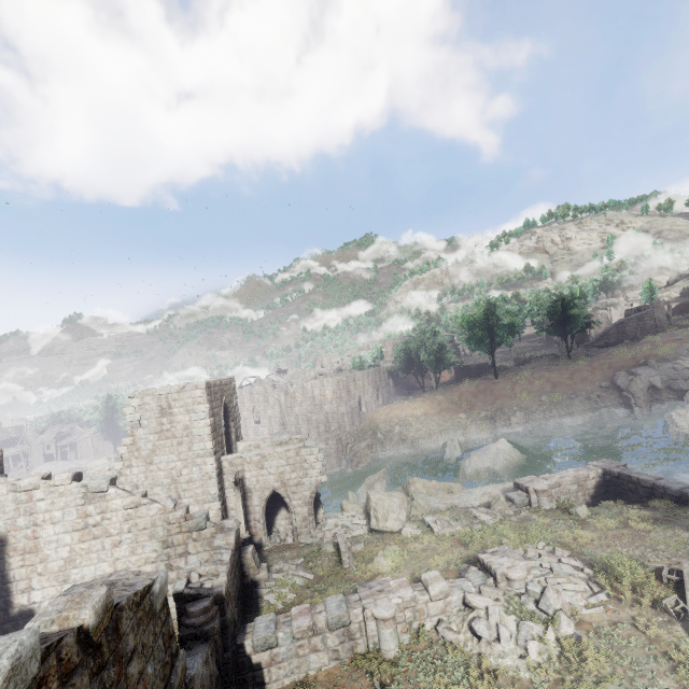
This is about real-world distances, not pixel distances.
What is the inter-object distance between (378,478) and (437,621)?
19218 mm

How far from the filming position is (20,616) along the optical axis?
1328cm

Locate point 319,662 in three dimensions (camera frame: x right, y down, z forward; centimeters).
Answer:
(-78, 979, 1060)

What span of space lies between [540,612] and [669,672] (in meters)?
2.93

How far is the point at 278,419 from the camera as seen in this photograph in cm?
5134

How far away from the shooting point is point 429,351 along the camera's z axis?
55.3 meters

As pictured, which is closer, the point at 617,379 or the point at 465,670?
the point at 465,670

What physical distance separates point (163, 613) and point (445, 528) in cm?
1363

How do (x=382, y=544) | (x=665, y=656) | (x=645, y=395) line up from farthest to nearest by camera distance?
(x=645, y=395), (x=382, y=544), (x=665, y=656)

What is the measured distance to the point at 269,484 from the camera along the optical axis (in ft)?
66.7

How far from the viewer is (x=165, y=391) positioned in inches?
758

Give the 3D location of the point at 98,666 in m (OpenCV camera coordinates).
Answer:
(-3.16, 4.15, 4.43)

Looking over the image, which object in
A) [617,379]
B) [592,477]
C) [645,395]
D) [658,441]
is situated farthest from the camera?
[617,379]

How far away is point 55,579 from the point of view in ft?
44.5

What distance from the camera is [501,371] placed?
2164 inches

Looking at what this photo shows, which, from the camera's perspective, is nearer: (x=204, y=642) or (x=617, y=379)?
(x=204, y=642)

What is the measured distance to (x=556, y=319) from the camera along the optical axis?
49906 millimetres

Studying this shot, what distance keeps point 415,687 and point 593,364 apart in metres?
47.6

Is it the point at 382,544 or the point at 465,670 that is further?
the point at 382,544

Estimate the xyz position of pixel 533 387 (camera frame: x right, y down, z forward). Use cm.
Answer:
(2502, 563, 4562)

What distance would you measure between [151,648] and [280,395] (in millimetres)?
45129

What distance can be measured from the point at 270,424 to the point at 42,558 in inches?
1521

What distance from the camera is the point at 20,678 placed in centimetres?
317
